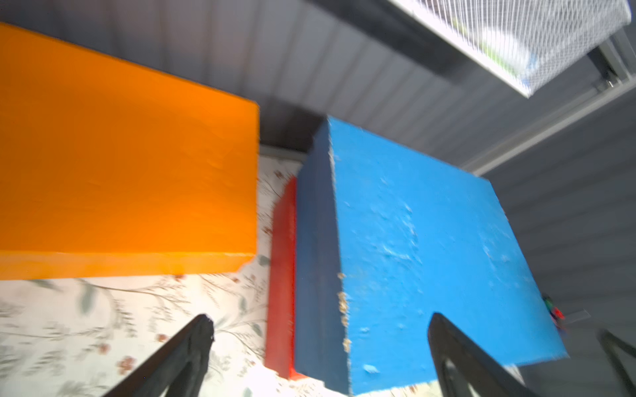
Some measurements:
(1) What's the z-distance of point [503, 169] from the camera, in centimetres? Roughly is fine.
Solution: Point [503, 169] sits about 70cm away.
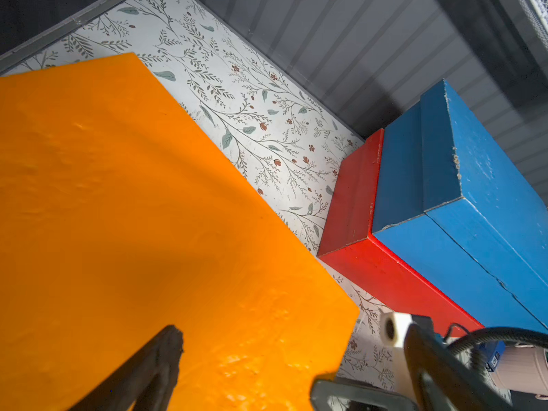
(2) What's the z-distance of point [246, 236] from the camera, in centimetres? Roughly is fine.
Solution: Point [246, 236] sits about 24cm away.
